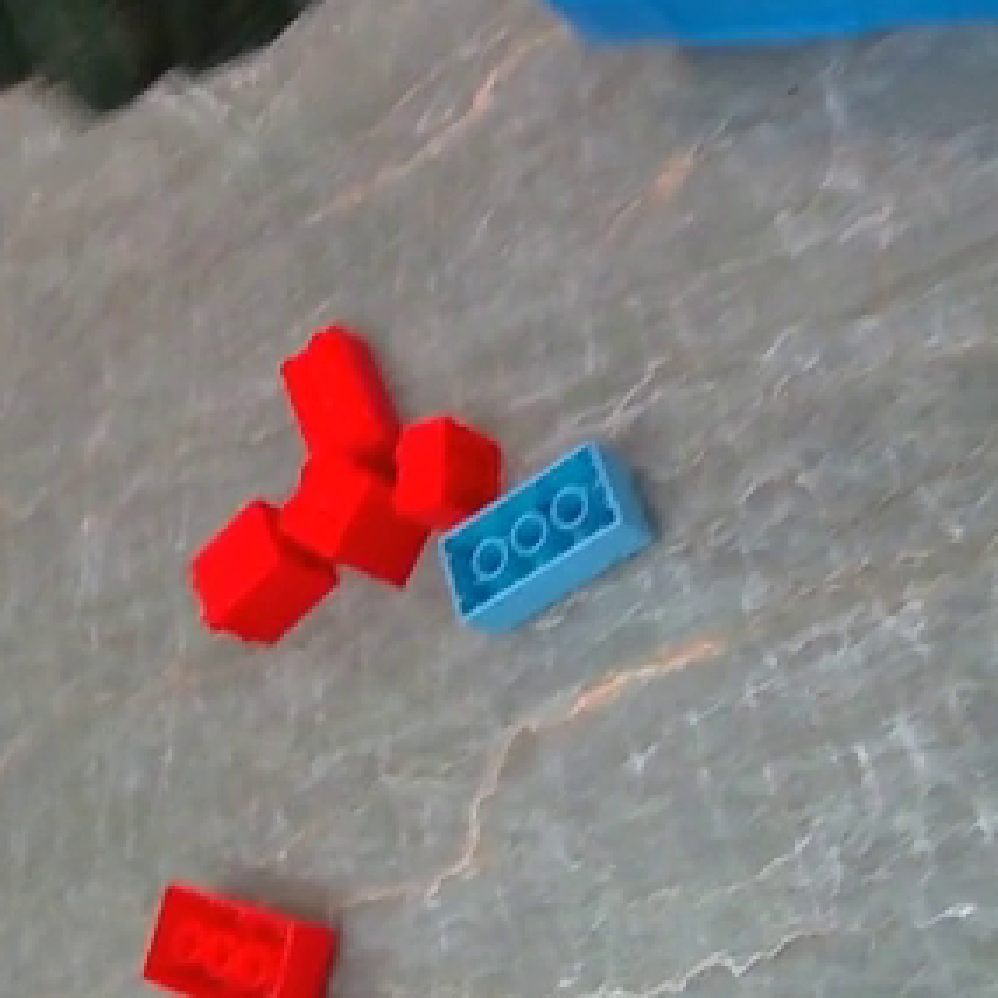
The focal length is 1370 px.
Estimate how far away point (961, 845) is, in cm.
33.3
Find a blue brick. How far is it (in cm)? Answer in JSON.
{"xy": [565, 527], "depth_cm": 42.0}
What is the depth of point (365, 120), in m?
0.60
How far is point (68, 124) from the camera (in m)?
0.78
